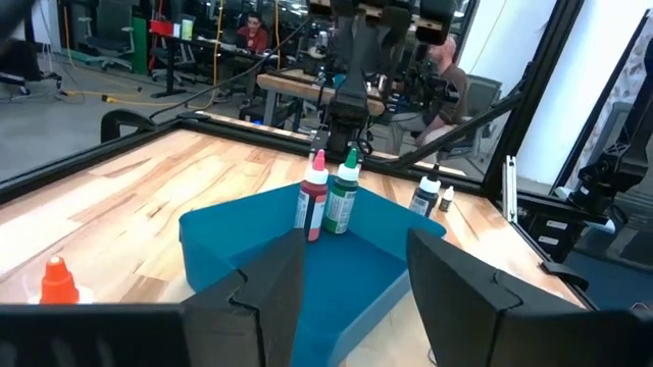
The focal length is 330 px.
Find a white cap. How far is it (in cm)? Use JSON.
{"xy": [430, 185], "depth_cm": 47.2}
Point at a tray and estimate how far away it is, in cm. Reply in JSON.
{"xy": [357, 283], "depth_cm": 37.7}
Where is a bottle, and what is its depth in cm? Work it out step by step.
Position in the image: (345, 182)
Edge pixels: (332, 232), (354, 147)
Size in pixels = √((354 - 332)² + (232 - 147)²) = 88 px
Real size ≈ 12.1 cm
Distance from the camera = focal length × real size / size in pixels = 330 × 12.1 / 88 = 45.4 cm
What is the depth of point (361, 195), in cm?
46.5
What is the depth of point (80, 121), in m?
2.84
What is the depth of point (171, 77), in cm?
382.5
